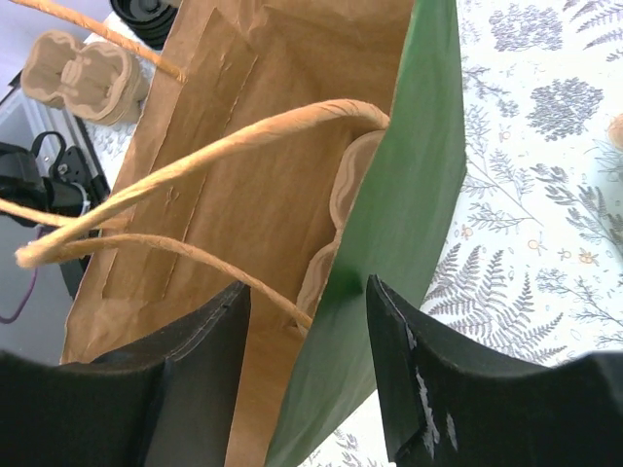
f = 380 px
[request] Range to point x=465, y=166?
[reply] roughly 361 mm
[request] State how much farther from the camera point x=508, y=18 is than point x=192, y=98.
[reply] roughly 165 mm
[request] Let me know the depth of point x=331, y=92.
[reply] roughly 299 mm
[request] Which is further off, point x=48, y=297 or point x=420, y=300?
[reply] point x=48, y=297
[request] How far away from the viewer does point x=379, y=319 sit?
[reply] roughly 118 mm
